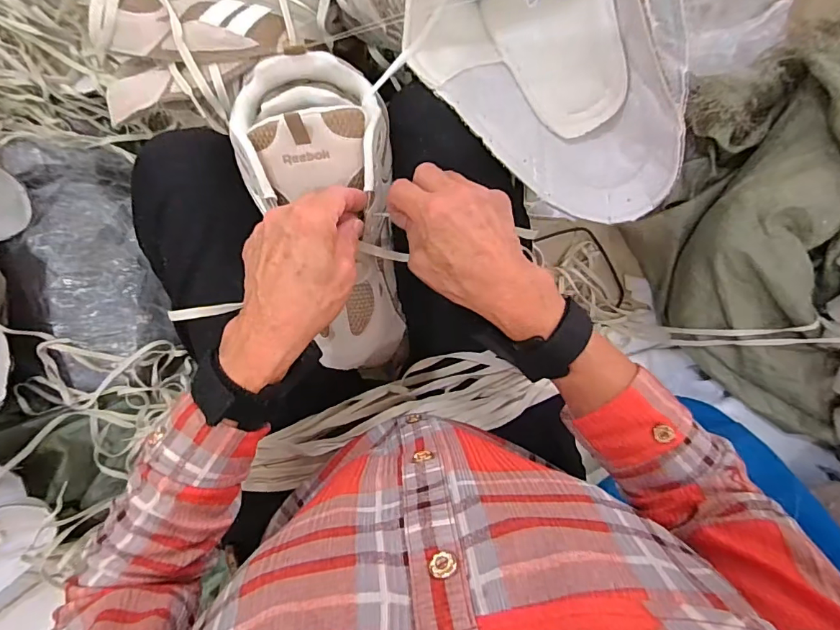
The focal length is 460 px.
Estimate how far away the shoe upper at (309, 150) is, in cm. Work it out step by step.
Opposite edges: (307, 52), (342, 371)
True size ≈ 26.6 cm
Apparent size = sqrt((342 - 307)^2 + (371 - 52)^2) = 321 px
Distance = focal length * true size / apparent size = 460 * 26.6 / 321 = 38.1 cm
